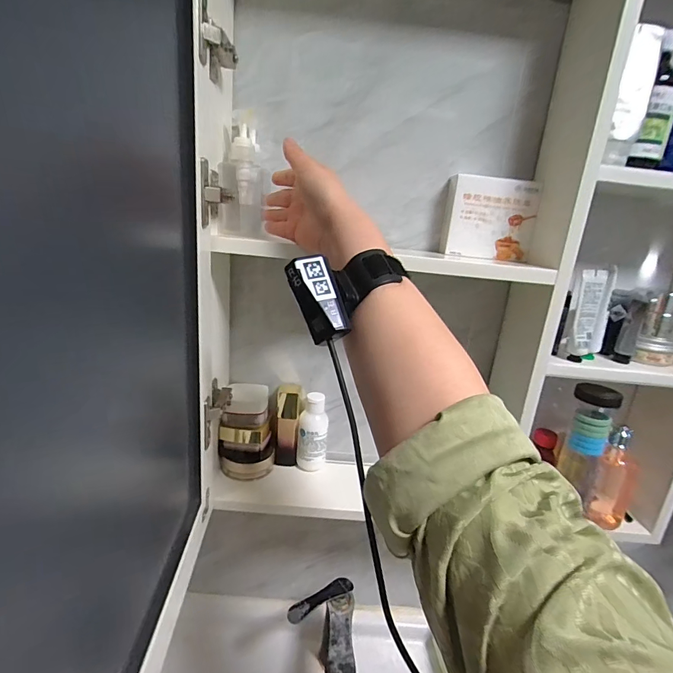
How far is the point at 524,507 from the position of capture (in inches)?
8.52

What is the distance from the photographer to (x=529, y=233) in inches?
19.74

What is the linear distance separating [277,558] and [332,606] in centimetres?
14.8

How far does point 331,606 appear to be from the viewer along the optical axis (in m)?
0.600

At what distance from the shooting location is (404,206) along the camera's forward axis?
20.68 inches

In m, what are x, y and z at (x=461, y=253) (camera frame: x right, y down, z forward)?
(0.160, -0.106, 0.506)

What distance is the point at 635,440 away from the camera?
0.571m

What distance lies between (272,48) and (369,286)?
0.353 metres

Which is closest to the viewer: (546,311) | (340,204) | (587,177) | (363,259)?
(363,259)

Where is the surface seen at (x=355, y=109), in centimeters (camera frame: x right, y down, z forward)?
(2.4, -28.1, 49.4)

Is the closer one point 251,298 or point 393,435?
point 393,435

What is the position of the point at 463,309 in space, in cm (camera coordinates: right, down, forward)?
(18.6, -3.9, 57.6)

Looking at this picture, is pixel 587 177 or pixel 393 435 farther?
pixel 587 177

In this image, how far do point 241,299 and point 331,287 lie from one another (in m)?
0.284

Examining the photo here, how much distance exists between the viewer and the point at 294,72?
482 millimetres

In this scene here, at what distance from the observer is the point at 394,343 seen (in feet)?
0.945

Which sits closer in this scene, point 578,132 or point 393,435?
point 393,435

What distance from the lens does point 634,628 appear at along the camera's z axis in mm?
168

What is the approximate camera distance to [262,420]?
0.556 metres

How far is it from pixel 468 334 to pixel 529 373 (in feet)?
0.415

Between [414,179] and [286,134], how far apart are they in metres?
0.171

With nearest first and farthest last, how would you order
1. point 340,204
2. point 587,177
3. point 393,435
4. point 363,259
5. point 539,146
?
point 393,435, point 363,259, point 340,204, point 587,177, point 539,146

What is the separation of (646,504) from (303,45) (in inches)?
30.08
